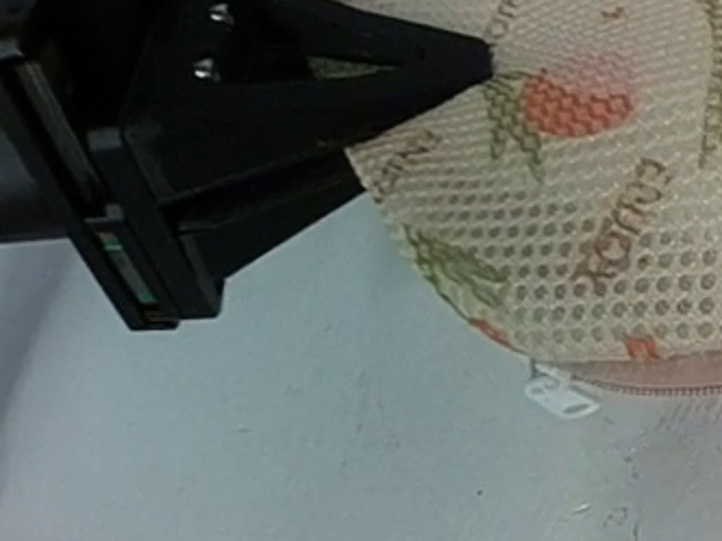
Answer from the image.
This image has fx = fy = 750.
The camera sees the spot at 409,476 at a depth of 26.7 cm.
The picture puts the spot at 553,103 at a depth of 13.3 cm.
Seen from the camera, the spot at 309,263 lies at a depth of 33.0 cm.
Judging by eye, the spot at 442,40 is 16.1 cm from the camera.
